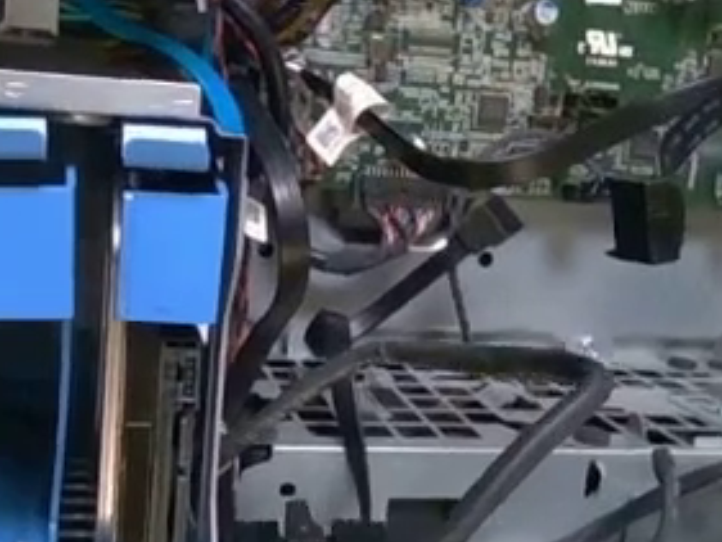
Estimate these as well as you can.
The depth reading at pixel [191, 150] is 19.2 centimetres.
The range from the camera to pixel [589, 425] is 32.3 centimetres.
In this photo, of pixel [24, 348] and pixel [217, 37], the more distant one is pixel [24, 348].
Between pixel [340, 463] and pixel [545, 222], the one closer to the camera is pixel [340, 463].
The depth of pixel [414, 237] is 35.0 centimetres.
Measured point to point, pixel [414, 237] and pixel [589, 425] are 8.2 centimetres apart.
